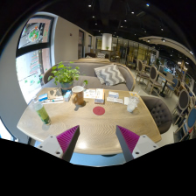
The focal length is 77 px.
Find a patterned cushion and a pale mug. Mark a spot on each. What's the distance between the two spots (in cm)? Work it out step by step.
Patterned cushion: at (109, 74), depth ≈ 137.4 cm
Pale mug: at (78, 94), depth ≈ 52.5 cm
Offset in the image plane ≈ 53.3 cm
Depth offset = 137.4 - 52.5 = 84.9 cm
Distance = √(offset in the image plane² + depth offset²) = √(53.3² + 84.9²) = 100.2 cm
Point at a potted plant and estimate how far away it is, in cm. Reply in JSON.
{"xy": [65, 75], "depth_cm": 60.1}
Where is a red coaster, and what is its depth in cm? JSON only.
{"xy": [99, 110], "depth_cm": 56.4}
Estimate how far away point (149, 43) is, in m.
3.727
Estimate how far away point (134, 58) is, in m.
5.195
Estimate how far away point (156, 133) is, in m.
0.383
